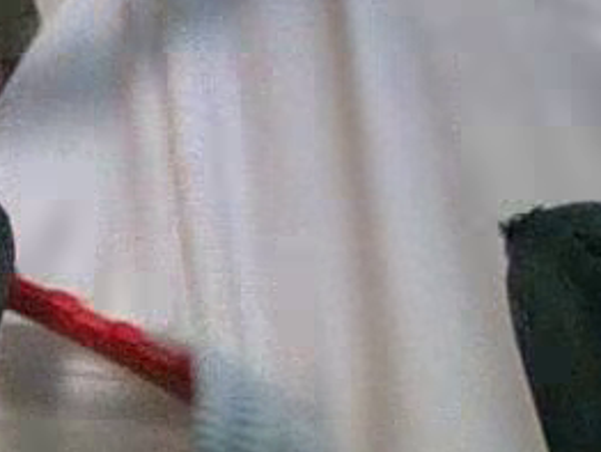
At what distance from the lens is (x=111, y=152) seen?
23.0 centimetres

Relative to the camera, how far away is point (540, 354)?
0.096 meters

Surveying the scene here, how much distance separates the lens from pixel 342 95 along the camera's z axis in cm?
22.6

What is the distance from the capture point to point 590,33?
0.760 ft

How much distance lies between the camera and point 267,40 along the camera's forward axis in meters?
0.235

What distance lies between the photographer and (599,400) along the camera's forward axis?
0.086 meters

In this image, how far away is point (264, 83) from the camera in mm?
229

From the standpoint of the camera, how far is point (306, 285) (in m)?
0.197

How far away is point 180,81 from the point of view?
0.231 metres
